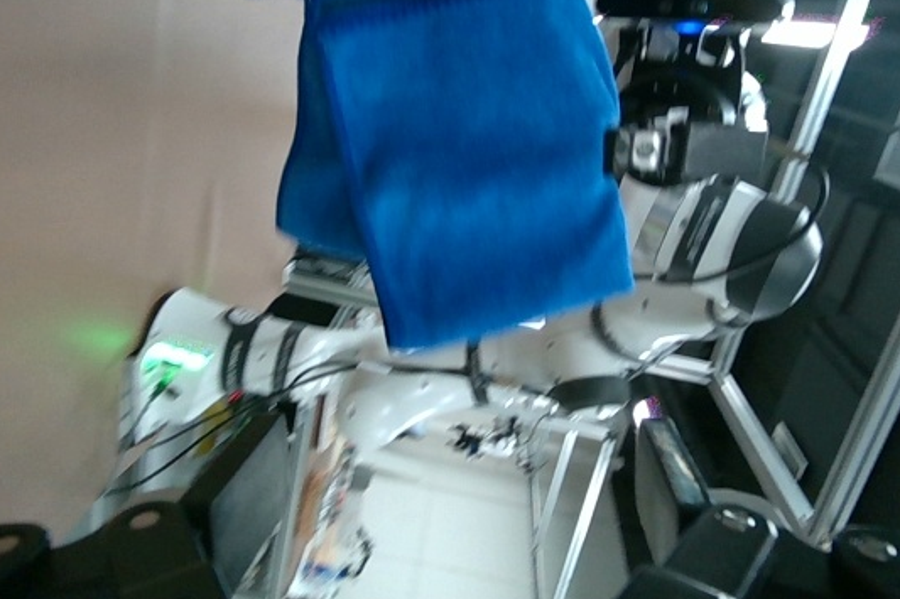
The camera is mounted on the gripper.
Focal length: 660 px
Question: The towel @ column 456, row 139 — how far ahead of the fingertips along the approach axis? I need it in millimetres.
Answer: About 97 millimeters

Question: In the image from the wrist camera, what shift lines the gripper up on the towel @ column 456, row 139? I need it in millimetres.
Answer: 8 millimeters to the left, then 83 millimeters up

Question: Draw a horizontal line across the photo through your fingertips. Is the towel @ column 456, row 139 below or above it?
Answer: Above

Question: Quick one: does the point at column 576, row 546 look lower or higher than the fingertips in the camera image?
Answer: Lower

